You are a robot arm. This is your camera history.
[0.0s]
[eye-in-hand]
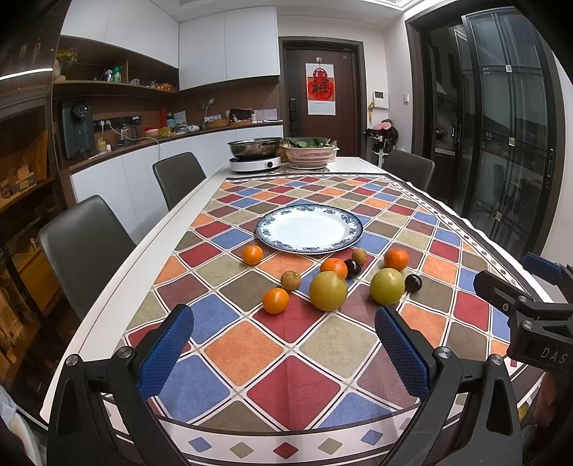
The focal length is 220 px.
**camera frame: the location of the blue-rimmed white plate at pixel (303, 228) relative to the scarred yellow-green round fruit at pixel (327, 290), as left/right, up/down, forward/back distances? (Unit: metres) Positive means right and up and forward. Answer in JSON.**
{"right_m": -0.010, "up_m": 0.085, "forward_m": 0.209}

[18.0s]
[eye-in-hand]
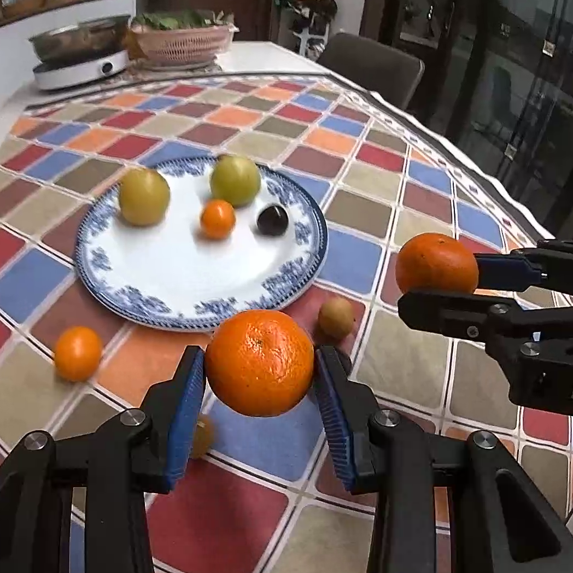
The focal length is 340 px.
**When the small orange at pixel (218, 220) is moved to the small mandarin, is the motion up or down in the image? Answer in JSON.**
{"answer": "down"}

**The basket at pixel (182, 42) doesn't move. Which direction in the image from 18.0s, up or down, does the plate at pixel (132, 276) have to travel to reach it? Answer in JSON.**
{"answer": "up"}

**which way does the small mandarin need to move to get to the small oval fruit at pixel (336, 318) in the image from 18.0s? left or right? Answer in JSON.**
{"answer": "right"}

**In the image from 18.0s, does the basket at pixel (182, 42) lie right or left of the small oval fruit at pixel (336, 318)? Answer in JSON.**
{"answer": "left"}

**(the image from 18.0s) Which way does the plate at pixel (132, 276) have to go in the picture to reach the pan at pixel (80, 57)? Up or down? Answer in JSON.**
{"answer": "up"}

